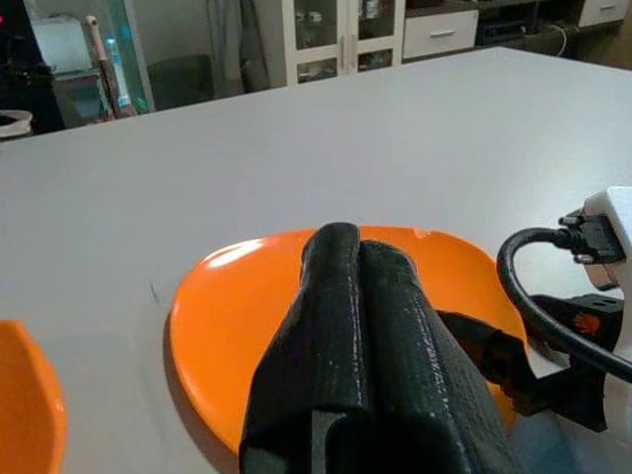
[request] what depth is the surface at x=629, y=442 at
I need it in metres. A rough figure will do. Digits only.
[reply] 0.19
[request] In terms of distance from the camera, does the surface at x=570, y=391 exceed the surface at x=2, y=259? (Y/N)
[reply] N
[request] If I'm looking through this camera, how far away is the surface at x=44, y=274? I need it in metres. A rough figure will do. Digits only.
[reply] 0.36
